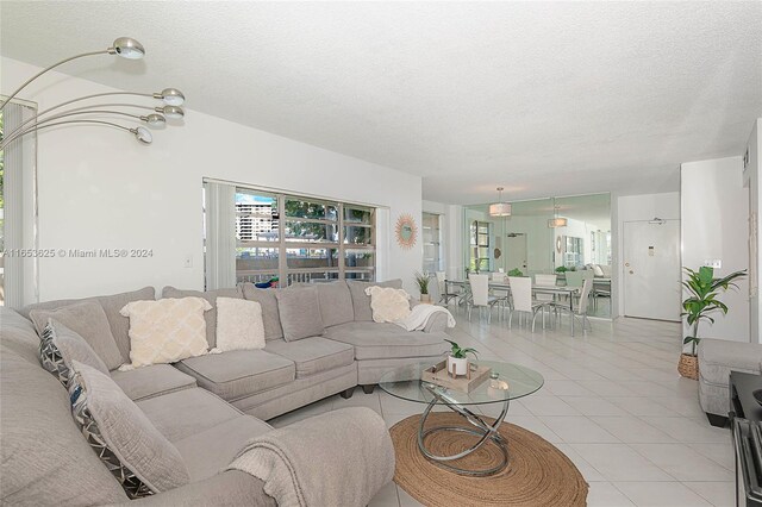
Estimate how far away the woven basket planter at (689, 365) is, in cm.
368.4
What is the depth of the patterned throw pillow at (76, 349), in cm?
144.3
